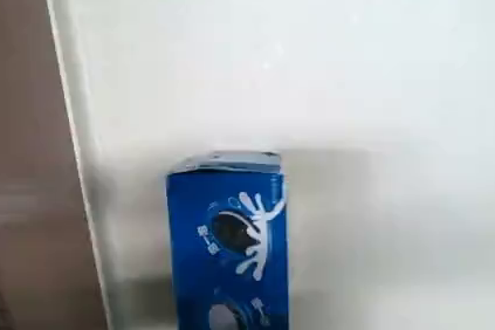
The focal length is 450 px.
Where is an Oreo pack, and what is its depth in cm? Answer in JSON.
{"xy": [232, 328], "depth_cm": 20.6}
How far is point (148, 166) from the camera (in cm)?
26.2
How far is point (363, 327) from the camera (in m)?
0.269
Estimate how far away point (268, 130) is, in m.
0.249
